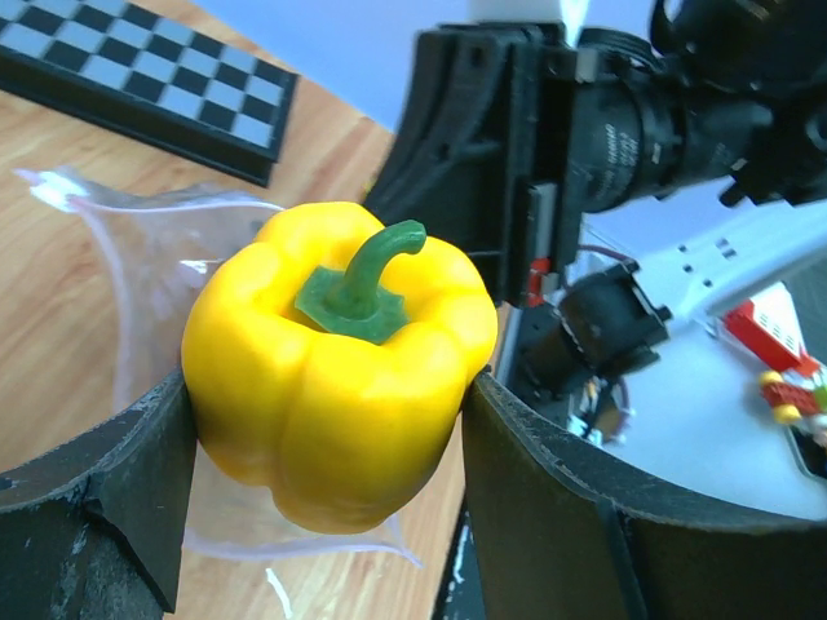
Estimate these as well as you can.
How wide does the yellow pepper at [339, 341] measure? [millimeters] About 62mm
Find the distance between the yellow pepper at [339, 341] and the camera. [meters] About 0.115m
